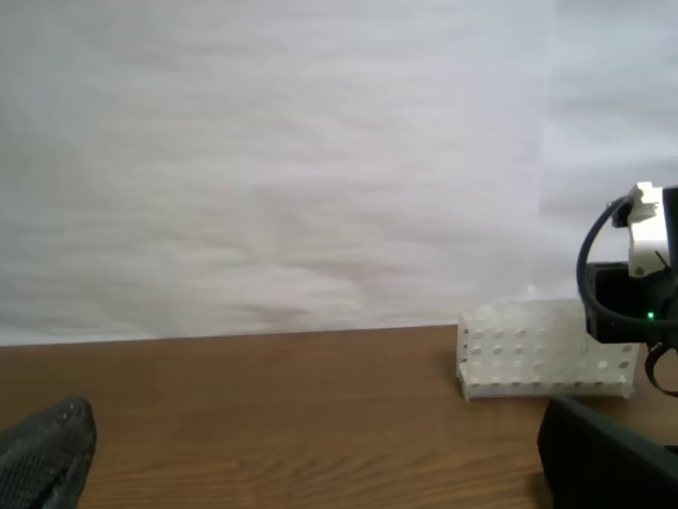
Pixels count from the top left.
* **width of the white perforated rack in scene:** 102 mm.
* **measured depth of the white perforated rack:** 489 mm.
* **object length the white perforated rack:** 180 mm.
